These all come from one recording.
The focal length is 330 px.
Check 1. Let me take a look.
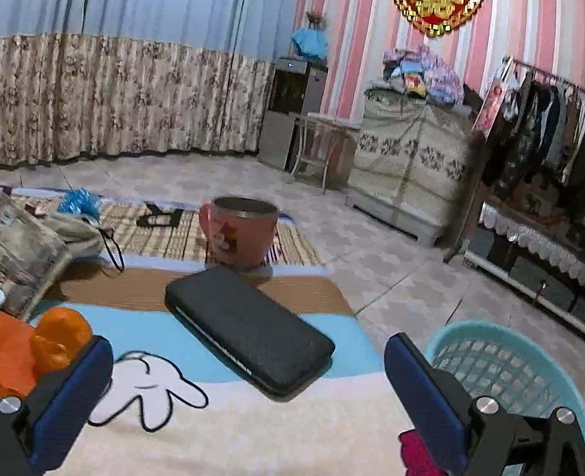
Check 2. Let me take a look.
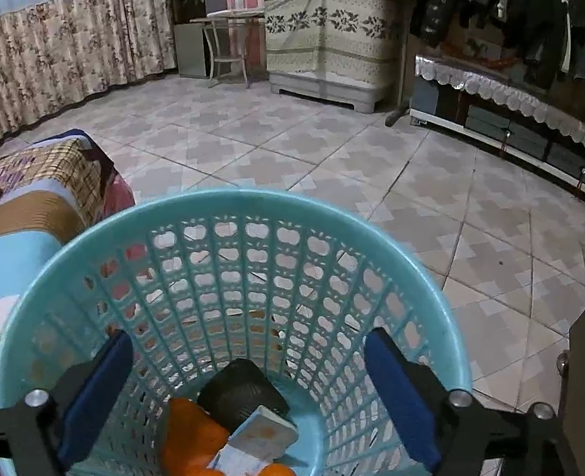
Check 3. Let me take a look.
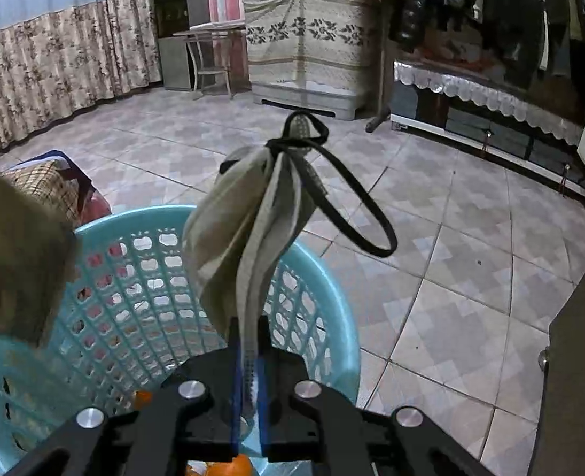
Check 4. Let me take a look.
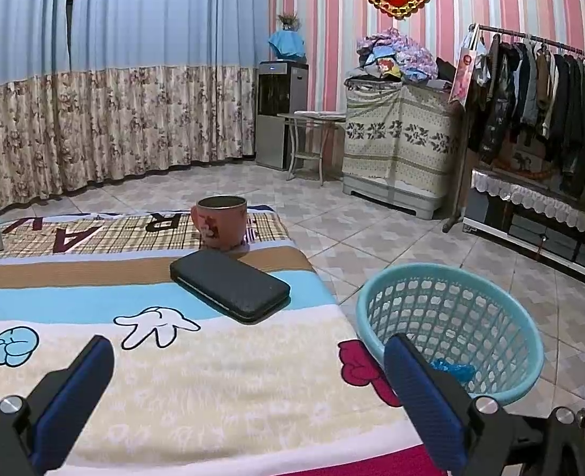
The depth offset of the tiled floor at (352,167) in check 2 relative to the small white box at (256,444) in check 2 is 1.05 metres.
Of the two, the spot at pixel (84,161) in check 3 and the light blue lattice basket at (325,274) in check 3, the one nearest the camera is the light blue lattice basket at (325,274) in check 3.
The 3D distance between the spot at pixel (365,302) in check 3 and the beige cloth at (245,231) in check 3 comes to 0.78 metres.
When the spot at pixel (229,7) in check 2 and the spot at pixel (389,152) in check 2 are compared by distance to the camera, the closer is the spot at pixel (389,152) in check 2.
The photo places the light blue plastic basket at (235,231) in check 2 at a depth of 0.24 metres.
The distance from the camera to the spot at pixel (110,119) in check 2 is 1.79 metres.
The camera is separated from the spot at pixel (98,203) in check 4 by 2.01 metres.
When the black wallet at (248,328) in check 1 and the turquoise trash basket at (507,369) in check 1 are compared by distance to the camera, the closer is the black wallet.
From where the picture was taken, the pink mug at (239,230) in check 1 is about 0.35 metres away.
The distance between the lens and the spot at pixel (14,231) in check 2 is 0.22 metres.
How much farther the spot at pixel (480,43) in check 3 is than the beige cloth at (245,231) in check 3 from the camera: 1.39 metres.
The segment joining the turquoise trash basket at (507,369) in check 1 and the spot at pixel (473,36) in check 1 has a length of 2.52 metres.
